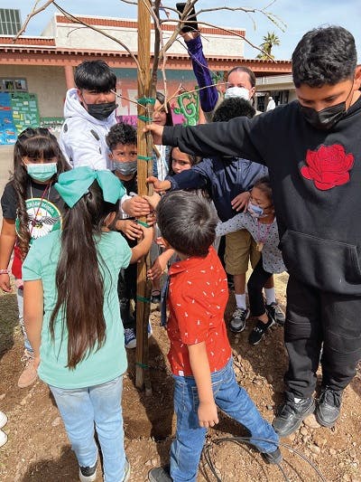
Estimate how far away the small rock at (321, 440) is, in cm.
207.8
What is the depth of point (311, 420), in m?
2.173
